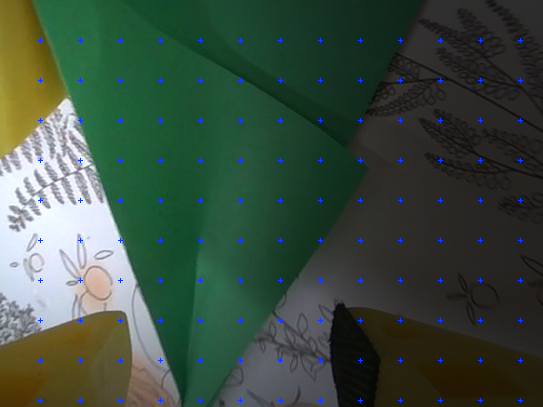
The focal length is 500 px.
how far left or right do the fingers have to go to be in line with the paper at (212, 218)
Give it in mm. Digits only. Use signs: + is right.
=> -5
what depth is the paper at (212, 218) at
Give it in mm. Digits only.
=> 128
